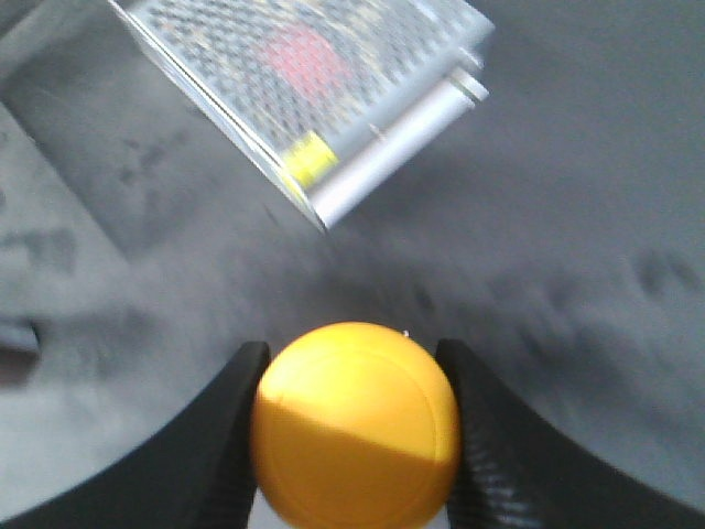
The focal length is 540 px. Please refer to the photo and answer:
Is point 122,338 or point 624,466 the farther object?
point 122,338

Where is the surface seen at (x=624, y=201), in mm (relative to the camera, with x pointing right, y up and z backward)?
(119, 20, -240)

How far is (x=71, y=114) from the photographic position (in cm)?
28.2

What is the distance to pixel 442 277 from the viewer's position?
9.25 inches

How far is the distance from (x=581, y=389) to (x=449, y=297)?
61 mm

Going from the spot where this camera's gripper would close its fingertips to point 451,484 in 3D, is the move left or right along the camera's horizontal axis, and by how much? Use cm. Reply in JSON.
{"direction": "right", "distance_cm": 1.7}

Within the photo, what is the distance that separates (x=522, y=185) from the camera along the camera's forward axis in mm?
247

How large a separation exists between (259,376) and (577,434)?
0.511 ft

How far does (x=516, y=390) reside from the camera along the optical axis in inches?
8.52

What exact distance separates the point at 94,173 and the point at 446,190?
0.562ft

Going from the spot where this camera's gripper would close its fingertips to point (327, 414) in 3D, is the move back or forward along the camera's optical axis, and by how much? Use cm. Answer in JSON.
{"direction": "back", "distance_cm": 2.7}

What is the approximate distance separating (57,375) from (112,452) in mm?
42

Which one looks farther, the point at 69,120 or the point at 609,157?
the point at 69,120

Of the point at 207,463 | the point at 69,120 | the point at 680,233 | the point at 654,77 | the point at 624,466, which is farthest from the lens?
the point at 69,120

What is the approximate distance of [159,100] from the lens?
0.921 feet

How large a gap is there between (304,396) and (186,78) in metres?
0.18

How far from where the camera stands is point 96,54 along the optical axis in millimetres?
295

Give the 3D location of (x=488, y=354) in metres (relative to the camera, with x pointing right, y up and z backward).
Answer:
(0.055, -0.044, -0.222)

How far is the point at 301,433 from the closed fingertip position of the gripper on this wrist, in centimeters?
2.8

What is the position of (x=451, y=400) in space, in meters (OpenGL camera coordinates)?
(0.018, -0.028, -0.098)

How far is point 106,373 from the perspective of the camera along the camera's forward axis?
233 millimetres

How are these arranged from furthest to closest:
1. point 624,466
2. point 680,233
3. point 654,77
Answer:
1. point 654,77
2. point 680,233
3. point 624,466

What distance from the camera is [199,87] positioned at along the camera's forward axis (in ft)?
0.77

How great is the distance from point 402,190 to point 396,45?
0.06 meters

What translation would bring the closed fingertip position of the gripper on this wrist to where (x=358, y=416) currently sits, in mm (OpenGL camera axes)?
(1, 1, 27)

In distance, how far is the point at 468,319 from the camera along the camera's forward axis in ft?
0.75
